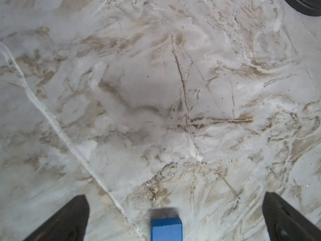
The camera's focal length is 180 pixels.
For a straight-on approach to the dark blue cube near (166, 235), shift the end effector 0.008 meters left and 0.088 meters down.
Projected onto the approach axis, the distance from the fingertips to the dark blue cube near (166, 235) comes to 0.036 meters.
